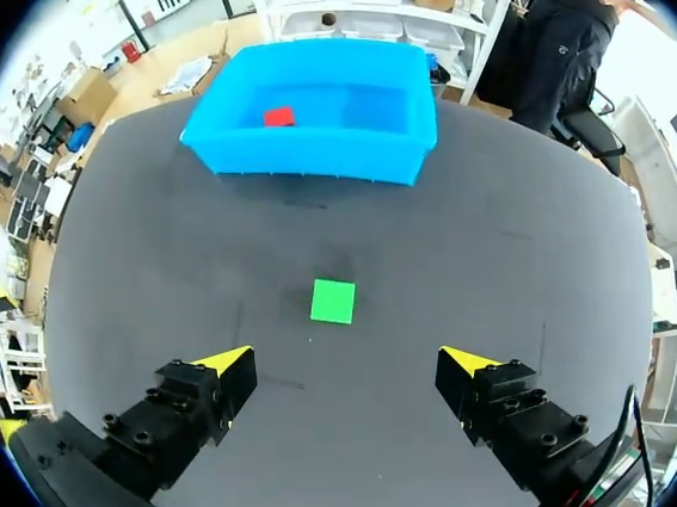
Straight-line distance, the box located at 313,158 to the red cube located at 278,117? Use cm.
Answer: 7
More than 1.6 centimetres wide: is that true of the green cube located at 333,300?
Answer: Yes
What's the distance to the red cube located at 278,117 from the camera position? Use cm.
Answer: 22
